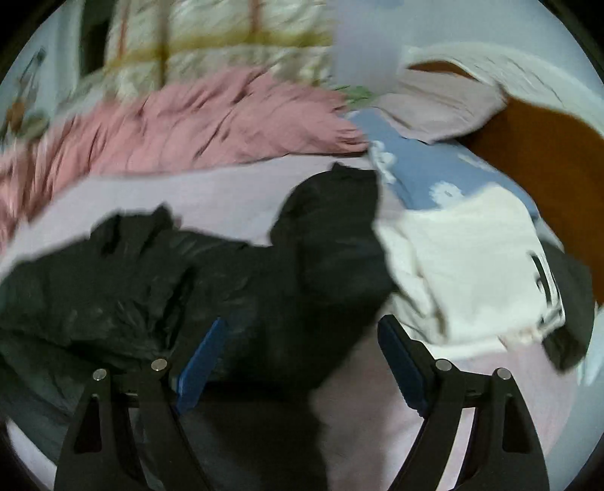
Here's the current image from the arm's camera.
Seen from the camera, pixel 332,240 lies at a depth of 25 cm.
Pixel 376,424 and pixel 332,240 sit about 19 cm from each other.
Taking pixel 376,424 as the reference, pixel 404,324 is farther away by 7 cm.
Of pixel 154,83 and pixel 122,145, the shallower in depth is pixel 122,145.
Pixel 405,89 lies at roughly 69 cm from the camera.
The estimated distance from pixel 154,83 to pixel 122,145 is 65 cm.
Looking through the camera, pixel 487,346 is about 19 cm away.
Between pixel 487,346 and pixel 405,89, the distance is 95 cm.
